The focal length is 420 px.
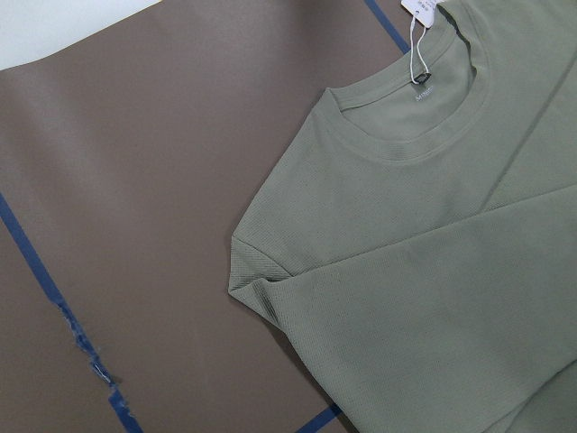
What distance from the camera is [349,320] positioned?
361 millimetres

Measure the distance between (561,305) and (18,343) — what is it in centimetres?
46.8

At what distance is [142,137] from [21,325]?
0.603 feet

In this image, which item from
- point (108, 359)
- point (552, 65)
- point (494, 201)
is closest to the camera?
point (108, 359)

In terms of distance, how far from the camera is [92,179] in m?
0.36

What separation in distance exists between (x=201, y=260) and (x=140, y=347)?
8.5 centimetres

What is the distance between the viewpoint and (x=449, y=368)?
362mm

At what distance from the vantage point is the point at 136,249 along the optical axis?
35.6cm

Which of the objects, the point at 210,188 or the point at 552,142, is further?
the point at 552,142

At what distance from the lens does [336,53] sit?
416 mm

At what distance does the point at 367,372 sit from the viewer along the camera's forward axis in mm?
354

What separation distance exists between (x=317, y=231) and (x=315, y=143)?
8.3 cm

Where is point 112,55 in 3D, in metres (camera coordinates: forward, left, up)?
(0.390, 0.164, 0.152)

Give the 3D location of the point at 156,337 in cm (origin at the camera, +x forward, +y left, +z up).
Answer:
(34.4, 10.9, -9.7)

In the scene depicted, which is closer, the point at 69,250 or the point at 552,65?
the point at 69,250

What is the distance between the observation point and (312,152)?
0.39 meters

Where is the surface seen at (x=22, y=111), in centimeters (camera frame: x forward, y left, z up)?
(37.0, 23.6, 9.5)

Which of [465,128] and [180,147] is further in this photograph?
[465,128]

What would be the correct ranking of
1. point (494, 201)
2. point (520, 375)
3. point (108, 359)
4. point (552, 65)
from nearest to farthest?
point (108, 359) → point (520, 375) → point (494, 201) → point (552, 65)

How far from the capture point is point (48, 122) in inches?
14.58

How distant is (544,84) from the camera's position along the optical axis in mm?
434

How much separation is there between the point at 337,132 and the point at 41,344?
1.018 ft

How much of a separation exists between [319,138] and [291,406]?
236 mm
